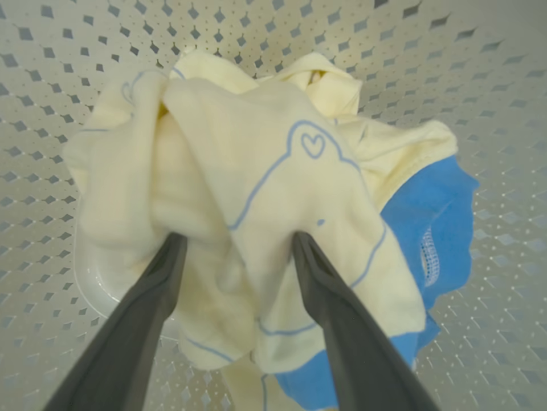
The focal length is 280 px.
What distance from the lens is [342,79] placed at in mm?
132

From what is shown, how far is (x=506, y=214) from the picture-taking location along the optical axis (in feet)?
0.47

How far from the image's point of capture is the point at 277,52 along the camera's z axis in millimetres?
133

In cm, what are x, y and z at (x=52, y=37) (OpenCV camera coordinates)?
(-9.3, -7.1, 10.4)

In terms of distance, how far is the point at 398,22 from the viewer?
0.361 feet

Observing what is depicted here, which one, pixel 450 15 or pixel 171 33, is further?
pixel 171 33

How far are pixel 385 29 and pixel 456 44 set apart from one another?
0.088 ft

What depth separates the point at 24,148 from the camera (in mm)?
130

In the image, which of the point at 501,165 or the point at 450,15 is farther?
the point at 501,165

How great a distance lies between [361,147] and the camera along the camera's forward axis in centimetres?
12.8

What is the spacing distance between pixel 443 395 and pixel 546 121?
0.449 feet

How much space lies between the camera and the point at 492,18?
9.8 centimetres

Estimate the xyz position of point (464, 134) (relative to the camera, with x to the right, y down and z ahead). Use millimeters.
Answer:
(92, -34, 145)

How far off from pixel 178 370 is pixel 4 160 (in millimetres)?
181

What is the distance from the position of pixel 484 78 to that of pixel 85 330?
265 mm

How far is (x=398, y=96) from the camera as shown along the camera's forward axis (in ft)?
0.47

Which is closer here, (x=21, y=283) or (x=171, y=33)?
(x=171, y=33)

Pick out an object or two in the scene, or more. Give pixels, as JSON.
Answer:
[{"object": "clothes", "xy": [242, 154]}]
